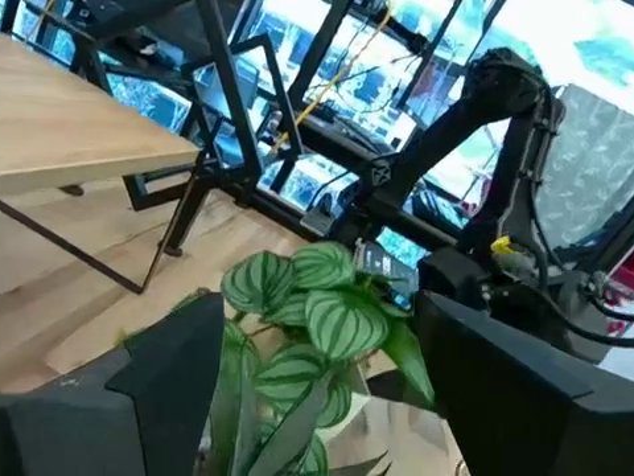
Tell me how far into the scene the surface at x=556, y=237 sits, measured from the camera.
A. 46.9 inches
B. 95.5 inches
B

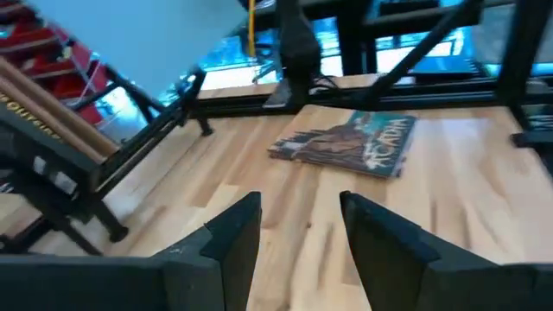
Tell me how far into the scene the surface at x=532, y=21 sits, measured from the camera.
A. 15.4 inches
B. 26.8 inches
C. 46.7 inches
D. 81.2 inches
A

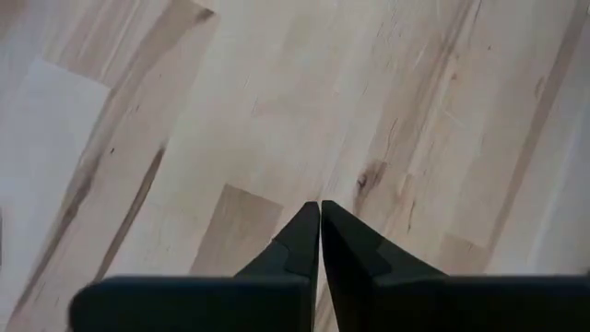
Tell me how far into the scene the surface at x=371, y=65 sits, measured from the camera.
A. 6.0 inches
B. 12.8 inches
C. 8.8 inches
C

